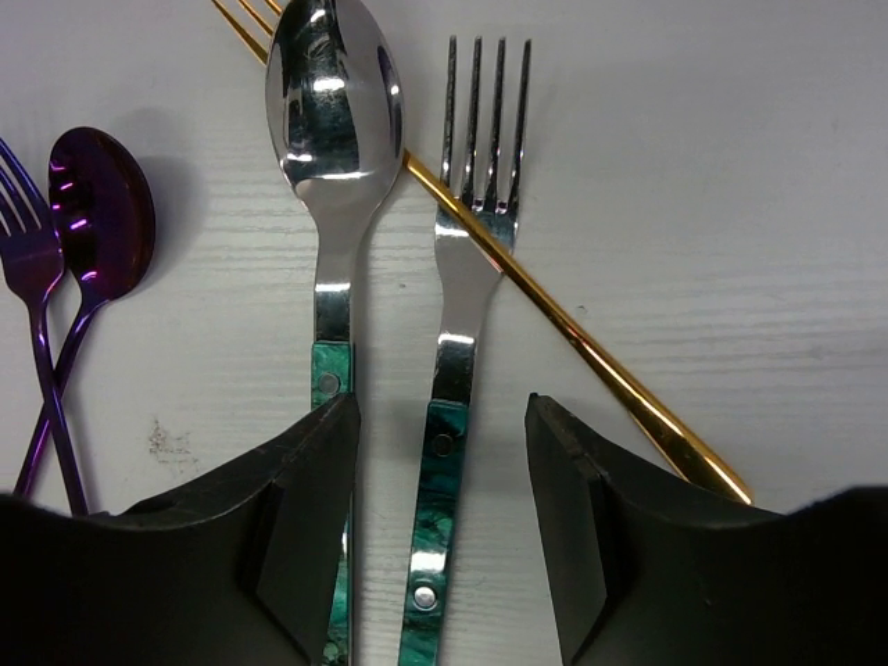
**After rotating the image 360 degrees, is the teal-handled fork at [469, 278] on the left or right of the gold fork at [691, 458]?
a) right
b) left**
b)

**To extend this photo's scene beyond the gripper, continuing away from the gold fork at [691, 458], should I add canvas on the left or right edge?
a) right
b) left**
b)

